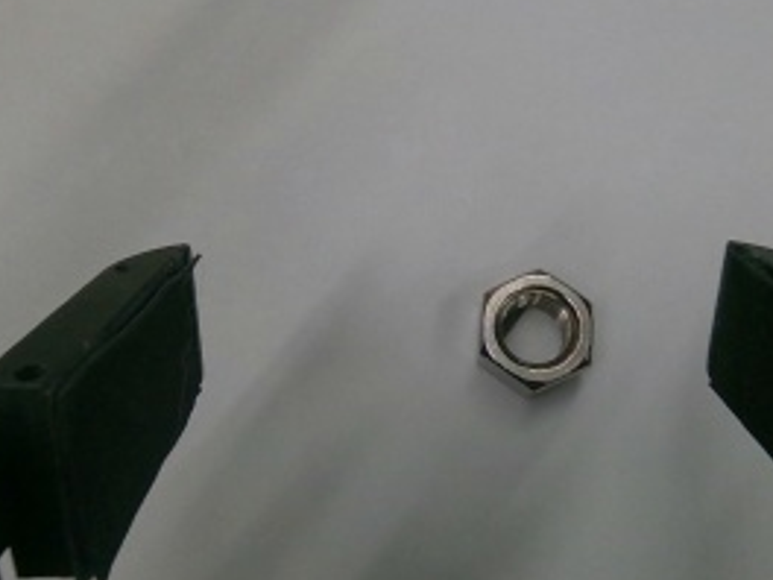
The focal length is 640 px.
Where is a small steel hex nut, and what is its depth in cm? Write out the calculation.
Location: (537, 291)
Edges: (537, 270), (537, 391)
Size in the image = 391 - 270 = 121 px
Physical size ≈ 2.3 cm
Depth = focal length * physical size / size in the image = 640 * 2.3 / 121 = 12.2 cm
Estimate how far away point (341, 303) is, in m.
0.14
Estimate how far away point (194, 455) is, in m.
0.13
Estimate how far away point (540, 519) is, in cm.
11.9
